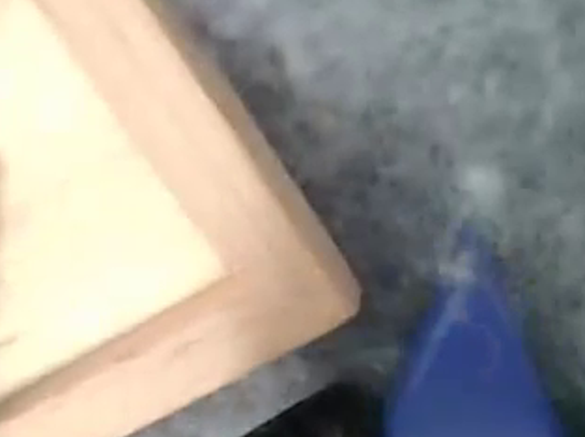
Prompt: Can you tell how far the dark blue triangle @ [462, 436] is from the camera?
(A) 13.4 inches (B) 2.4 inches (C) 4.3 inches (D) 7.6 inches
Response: (C)

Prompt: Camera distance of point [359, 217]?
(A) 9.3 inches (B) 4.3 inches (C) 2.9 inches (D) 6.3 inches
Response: (B)

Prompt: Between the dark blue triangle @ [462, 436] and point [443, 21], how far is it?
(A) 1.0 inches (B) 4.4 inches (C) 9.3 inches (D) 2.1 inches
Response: (D)

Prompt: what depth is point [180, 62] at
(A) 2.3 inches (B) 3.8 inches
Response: (B)

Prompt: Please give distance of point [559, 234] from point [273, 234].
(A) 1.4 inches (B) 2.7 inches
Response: (A)

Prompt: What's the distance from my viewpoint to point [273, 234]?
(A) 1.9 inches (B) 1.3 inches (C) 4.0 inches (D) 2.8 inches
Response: (C)

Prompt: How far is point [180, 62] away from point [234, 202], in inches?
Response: 0.7 inches

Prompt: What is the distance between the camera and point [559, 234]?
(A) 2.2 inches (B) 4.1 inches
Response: (B)

